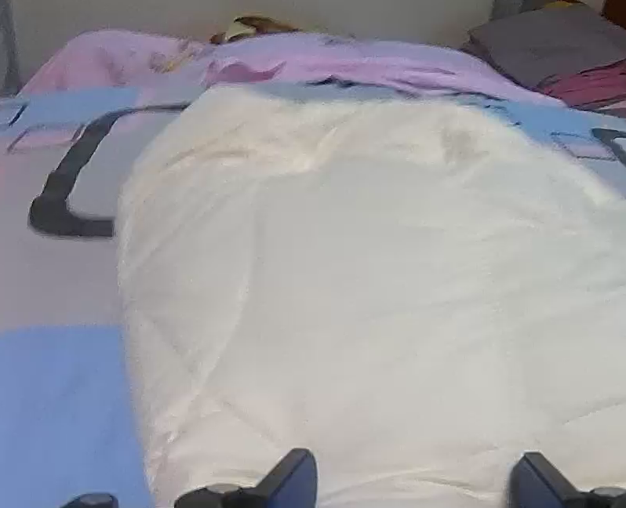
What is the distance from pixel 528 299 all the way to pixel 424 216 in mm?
55

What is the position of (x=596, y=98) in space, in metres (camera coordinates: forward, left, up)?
(1.511, -0.793, 0.475)

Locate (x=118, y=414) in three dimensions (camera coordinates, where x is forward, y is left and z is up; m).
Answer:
(0.250, 0.091, -0.069)

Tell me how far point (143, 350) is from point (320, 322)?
0.066m

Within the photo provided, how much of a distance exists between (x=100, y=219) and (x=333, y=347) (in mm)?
269

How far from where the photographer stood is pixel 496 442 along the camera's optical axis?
0.154 meters

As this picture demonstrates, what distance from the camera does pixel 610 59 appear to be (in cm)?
153.6

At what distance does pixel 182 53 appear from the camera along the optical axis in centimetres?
115.1

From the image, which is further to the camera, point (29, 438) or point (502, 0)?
point (502, 0)

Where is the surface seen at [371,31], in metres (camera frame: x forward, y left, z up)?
(2.042, -0.185, 0.821)

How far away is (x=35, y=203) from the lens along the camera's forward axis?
16.13 inches

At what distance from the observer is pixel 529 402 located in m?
0.164

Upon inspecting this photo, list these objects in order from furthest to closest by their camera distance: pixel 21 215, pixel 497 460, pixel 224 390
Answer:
1. pixel 21 215
2. pixel 224 390
3. pixel 497 460

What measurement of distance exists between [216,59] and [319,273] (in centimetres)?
68.7

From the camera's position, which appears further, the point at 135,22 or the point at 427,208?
the point at 135,22

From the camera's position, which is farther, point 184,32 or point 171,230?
point 184,32

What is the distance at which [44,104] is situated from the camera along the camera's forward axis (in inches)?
24.21

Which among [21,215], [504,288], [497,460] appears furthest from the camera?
[21,215]

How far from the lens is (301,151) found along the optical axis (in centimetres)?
26.4

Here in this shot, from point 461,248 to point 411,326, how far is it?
0.046 metres

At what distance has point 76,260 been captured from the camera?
34.7 cm

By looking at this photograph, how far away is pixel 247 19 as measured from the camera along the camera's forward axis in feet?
5.656

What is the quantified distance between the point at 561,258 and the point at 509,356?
0.201 ft
